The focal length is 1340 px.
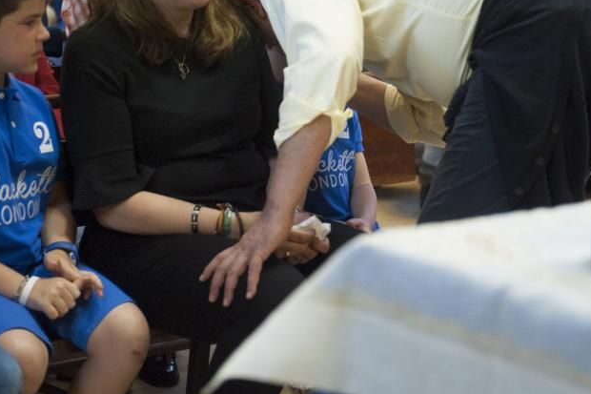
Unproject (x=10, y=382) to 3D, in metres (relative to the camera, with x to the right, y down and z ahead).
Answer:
(-0.50, 0.33, 2.39)

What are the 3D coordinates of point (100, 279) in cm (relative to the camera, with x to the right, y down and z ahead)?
(-38, 16, 265)

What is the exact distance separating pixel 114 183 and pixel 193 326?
320 mm

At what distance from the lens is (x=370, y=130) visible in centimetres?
549

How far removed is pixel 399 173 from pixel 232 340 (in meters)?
3.13

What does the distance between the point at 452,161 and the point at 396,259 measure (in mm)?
1030

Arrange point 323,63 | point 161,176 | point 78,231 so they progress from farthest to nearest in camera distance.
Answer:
1. point 78,231
2. point 161,176
3. point 323,63

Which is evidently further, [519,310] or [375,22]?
[375,22]

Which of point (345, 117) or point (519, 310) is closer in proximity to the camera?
point (519, 310)

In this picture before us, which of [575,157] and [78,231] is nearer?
[575,157]

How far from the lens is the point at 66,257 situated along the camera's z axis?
2.65 m

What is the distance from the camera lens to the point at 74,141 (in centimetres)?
267

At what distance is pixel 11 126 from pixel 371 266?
1362 mm

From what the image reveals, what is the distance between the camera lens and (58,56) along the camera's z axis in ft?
14.6

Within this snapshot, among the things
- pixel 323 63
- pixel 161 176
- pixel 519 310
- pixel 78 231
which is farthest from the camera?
pixel 78 231

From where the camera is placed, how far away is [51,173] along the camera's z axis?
2.74 metres

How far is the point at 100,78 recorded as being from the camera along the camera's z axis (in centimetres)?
264

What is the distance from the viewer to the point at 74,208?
106 inches

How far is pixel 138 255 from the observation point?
2.70 meters

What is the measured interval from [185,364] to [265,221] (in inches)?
55.1

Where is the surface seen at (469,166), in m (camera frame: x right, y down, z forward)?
(0.32, -0.06, 2.43)

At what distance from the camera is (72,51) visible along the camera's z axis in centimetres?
267

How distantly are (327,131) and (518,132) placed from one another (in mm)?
362
